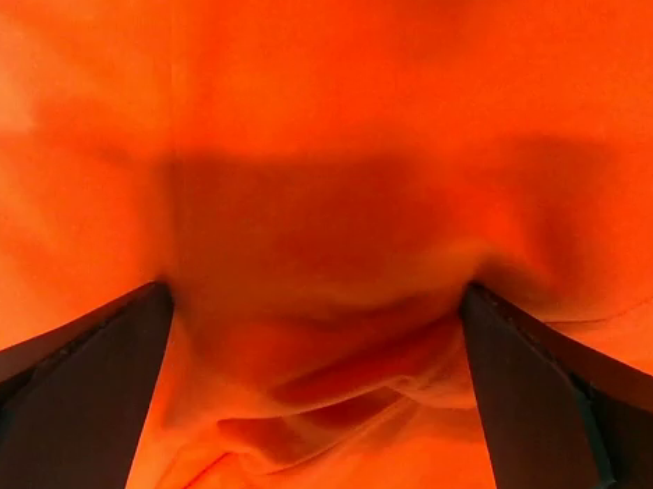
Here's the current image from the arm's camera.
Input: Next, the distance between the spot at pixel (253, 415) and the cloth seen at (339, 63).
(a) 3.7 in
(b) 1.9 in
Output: a
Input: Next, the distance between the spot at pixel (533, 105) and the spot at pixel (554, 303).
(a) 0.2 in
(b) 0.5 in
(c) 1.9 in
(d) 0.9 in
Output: c
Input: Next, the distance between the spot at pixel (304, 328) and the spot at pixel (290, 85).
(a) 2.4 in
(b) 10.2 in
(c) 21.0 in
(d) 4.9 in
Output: a
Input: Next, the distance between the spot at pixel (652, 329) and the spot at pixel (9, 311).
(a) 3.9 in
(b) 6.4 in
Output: b
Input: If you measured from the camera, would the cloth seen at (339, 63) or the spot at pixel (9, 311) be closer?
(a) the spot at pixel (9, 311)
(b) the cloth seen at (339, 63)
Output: b
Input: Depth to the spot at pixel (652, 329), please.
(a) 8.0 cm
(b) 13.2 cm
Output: b
